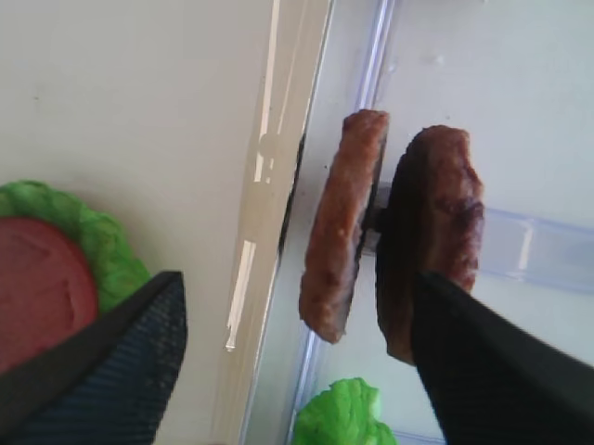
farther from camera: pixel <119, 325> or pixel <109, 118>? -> Pixel <109, 118>
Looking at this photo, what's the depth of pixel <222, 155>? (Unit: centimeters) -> ~22.5cm
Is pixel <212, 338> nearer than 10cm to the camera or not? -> No
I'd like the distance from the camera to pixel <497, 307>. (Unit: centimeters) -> ~23.5cm
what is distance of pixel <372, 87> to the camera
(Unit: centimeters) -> ~22.4cm
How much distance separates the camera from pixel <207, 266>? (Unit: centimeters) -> ~23.2cm
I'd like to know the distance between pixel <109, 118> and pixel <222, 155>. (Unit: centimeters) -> ~5.8cm
